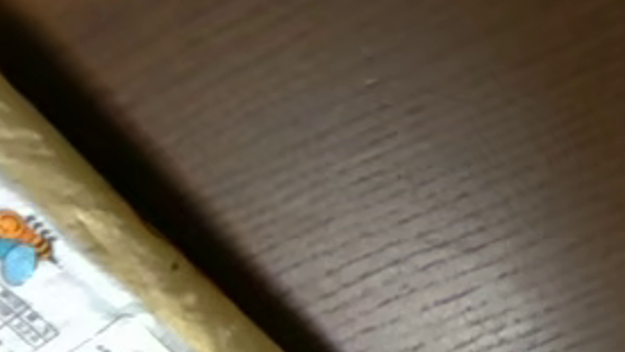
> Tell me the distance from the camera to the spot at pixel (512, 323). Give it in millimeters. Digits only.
203
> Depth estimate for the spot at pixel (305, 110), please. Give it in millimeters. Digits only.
188
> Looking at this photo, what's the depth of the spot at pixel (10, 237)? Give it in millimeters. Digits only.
171
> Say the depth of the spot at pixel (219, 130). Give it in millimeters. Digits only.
193
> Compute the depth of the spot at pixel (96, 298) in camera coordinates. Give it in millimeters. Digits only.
176
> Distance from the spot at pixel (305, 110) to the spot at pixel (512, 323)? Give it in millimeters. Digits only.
84
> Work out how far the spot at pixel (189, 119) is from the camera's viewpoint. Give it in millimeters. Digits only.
192
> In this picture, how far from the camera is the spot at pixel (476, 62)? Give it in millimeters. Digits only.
179
